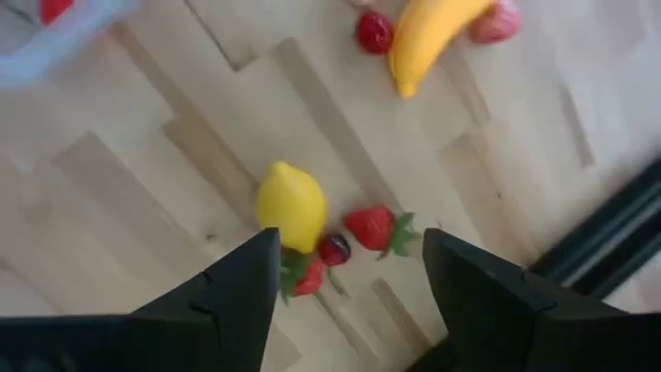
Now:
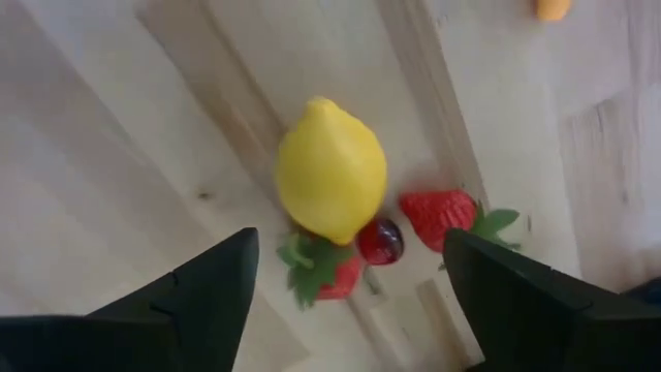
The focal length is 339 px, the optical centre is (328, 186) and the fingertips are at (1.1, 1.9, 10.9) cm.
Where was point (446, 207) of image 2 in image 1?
[371, 216]
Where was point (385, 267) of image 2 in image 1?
[340, 266]
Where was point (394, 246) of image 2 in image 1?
[343, 250]
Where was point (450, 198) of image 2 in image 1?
[373, 211]
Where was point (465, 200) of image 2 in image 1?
[383, 211]
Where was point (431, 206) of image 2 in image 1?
[364, 220]
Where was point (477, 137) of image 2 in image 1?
[385, 170]
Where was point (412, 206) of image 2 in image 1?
[351, 221]
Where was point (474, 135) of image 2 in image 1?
[382, 169]
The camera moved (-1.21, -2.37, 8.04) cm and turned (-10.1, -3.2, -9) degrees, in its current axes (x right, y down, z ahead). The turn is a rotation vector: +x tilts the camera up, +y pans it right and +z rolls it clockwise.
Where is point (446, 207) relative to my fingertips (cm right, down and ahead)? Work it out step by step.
Same point in image 1: (371, 216)
Lens distortion: small
Without the rotation = (371, 216) rotated by (10.1, 3.2, 9) degrees = (390, 164)
Disparity in x = 390 − 446 = -56 px
Pixels from centre = 390 − 328 = 62 px
Depth = (focal length × move right − pixels from centre × move ahead) ÷ disparity = (339 × (-1.21) − 62 × 8.04) ÷ (-56) = (-410.19 − 498.48) ÷ (-56) = -908.67 ÷ (-56) = 16.2 cm
Right of the camera = (x − centre x) × depth ÷ focal length = (446 − 328) × 16.2 ÷ 339 = 5.6 cm
Down from the camera = (y − centre y) × depth ÷ focal length = (207 − 186) × 16.2 ÷ 339 = 1.0 cm
From the fingertips = (right, down, depth) − fingertips = (5.6, 1.0, 16.2) − (1.1, 1.9, 10.9) = (4.5, -0.9, 5.3) cm
Would the fingertips close on that exact spot? no
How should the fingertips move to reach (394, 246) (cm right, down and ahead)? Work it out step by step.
Same point in image 1: (343, 250)
Lens distortion: small
Without the rotation = (343, 250) rotated by (10.1, 3.2, 9) degrees = (356, 193)
Disparity in y = 193 − 246 = -53 px
Pixels from centre = 193 − 186 = 7 px
Depth = (focal length × move down − pixels from centre × move ahead) ÷ disparity = (339 × (-2.37) − 7 × 8.04) ÷ (-53) = (-803.43 − 56.28) ÷ (-53) = -859.71 ÷ (-53) = 16.2 cm
Right of the camera = (x − centre x) × depth ÷ focal length = (394 − 328) × 16.2 ÷ 339 = 3.2 cm
Down from the camera = (y − centre y) × depth ÷ focal length = (246 − 186) × 16.2 ÷ 339 = 2.9 cm
From the fingertips = (right, down, depth) − fingertips = (3.2, 2.9, 16.2) − (1.1, 1.9, 10.9) = (2.1, 1.0, 5.3) cm
Would the fingertips close on that exact spot? no
